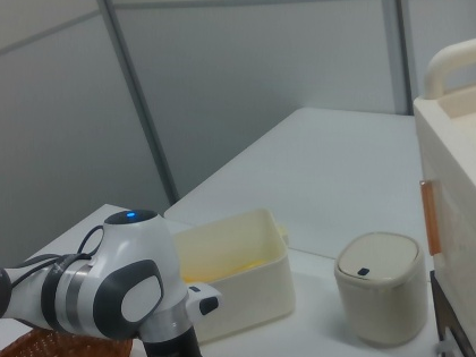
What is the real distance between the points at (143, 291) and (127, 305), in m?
0.029
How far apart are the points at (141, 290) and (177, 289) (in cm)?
9.1
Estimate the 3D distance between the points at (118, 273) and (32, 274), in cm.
11.9
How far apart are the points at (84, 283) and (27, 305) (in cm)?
9.2
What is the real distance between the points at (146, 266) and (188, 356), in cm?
17.3
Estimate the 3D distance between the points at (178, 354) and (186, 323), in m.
0.046
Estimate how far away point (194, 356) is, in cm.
98.6
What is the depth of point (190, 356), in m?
0.980
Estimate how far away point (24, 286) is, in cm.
85.8
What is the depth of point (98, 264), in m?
0.849
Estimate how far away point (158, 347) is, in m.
0.954
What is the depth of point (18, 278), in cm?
85.0
